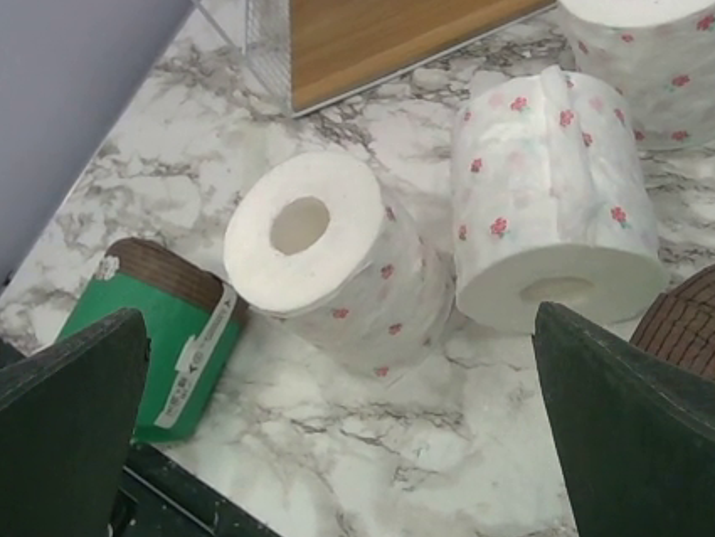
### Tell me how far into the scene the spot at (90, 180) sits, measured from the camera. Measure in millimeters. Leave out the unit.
732

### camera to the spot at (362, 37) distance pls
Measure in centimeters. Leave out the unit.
60.2

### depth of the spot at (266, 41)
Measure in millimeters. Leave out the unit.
694

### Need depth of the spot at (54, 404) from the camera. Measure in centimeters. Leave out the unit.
10.5

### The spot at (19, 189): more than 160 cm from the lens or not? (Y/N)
N

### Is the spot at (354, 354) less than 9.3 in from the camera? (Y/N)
N

